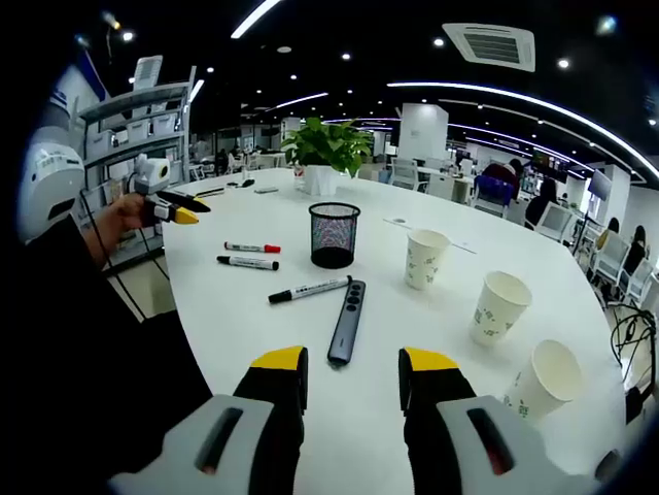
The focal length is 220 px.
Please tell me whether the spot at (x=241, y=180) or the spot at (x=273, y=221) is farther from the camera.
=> The spot at (x=241, y=180).
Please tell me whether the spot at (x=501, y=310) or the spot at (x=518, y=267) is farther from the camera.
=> The spot at (x=518, y=267).
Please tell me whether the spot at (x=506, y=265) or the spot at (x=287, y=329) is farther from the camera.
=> The spot at (x=506, y=265).
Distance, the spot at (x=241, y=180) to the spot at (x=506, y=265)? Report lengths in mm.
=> 1408 mm.
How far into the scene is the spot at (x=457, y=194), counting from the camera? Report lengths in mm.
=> 2827 mm.
